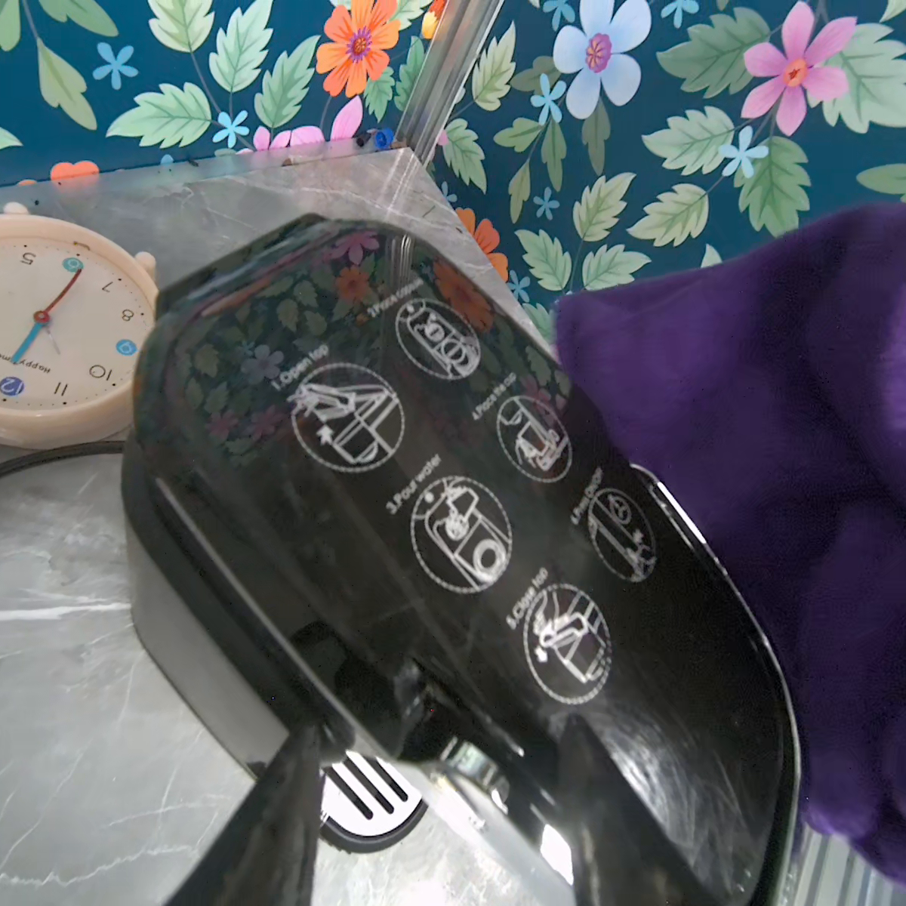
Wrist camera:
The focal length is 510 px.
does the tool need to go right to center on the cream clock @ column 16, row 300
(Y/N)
N

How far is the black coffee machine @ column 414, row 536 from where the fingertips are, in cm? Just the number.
3.7

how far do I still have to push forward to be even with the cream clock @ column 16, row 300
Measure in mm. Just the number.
225

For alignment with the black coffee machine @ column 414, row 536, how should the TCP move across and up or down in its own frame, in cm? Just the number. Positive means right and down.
(-0.7, -2.7)

